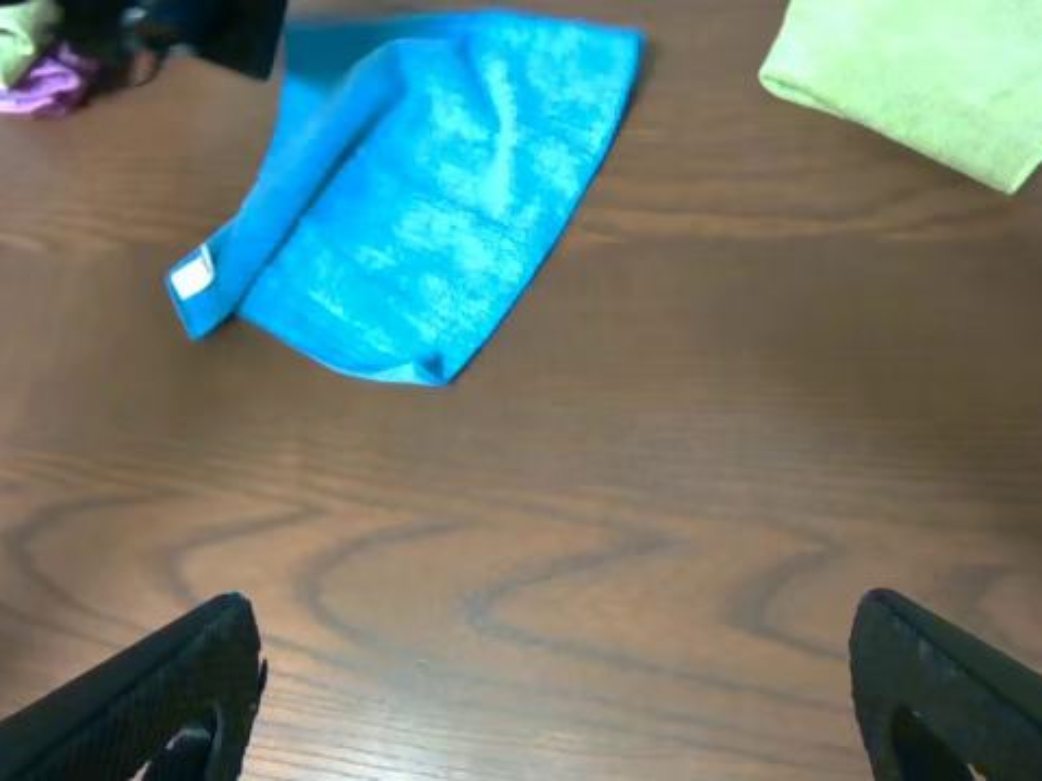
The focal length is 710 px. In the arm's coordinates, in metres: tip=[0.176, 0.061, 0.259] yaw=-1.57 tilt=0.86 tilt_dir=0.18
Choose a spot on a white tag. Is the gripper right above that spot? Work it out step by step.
White tag: at (192, 278)
Where the gripper would land: (663, 683)
Error right in the picture ≈ -0.289 m
Error up in the picture ≈ 0.242 m
Picture right, in the arm's axes = (cos(yaw), sin(yaw)) = (cos(-1.57), sin(-1.57)) = (0.001, -1.000)
Picture up, in the arm's axes = (-sin(yaw), cos(yaw)) = (1.000, 0.001)
Move = error right · picture right + error up · picture up = -0.289 · (0.001, -1.000) + 0.242 · (1.000, 0.001) = (0.242, 0.289) m
Target = tip + move = (0.176, 0.061) + (0.242, 0.289) = (0.418, 0.350) m
Distance to move = √(0.242² + 0.289²) = 0.377 m
Lined up (within 0.02 m)? 0.377 ≥ 0.02, so no
